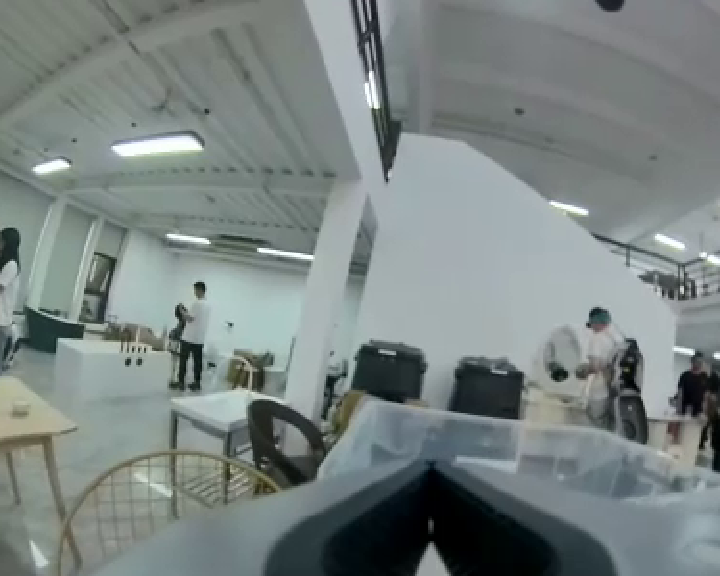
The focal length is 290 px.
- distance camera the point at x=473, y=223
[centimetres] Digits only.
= 316.5
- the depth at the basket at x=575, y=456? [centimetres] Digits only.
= 52.4
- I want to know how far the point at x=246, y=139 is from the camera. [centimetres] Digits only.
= 261.7
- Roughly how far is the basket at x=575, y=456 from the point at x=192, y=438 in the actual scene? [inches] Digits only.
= 123.5
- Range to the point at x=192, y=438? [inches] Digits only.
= 99.0
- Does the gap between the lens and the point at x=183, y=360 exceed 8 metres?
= no
